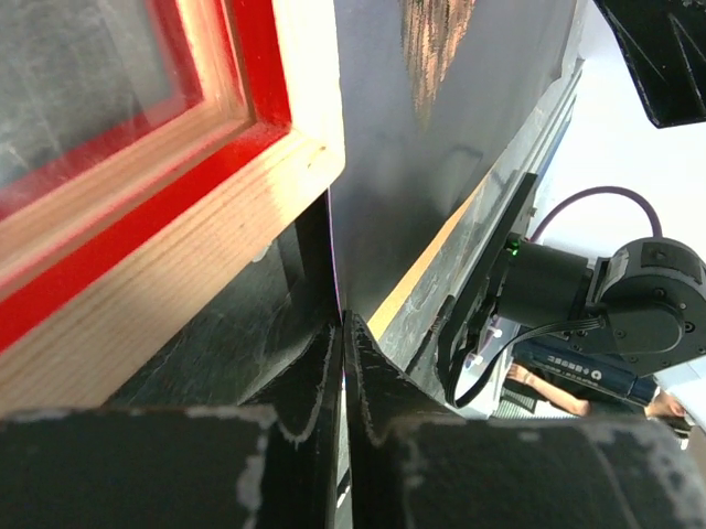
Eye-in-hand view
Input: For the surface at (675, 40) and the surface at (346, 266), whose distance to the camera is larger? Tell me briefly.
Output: The surface at (675, 40), I'd say.
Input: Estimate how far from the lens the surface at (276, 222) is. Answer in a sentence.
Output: That's 0.079 meters.
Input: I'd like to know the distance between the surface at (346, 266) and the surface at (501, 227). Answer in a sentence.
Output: The distance is about 0.243 meters.
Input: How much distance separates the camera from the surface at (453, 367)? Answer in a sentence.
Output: The surface at (453, 367) sits about 0.329 meters away.
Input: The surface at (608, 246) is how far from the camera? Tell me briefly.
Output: About 0.661 meters.
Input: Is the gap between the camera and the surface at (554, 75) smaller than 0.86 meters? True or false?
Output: True
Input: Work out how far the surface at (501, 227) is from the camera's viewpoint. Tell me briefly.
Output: About 0.362 meters from the camera.
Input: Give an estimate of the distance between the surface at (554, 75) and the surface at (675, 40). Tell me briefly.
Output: Around 0.168 meters, point to point.
